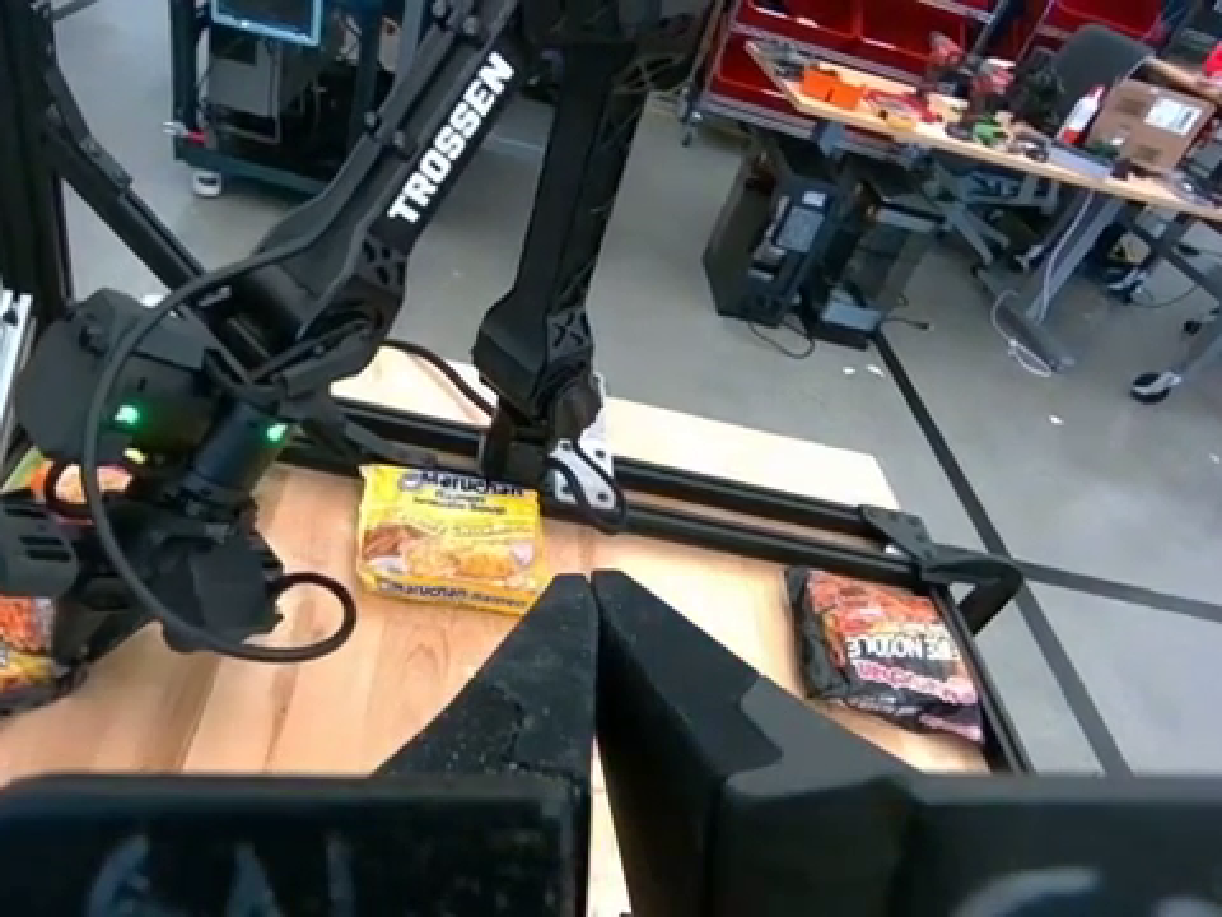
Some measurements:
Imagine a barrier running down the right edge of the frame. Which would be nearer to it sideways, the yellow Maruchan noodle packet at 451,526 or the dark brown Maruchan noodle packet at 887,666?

the dark brown Maruchan noodle packet

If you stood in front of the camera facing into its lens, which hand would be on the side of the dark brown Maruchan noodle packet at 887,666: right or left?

left

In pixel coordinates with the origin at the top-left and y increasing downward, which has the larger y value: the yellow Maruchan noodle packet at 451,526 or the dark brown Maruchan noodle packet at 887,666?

the dark brown Maruchan noodle packet

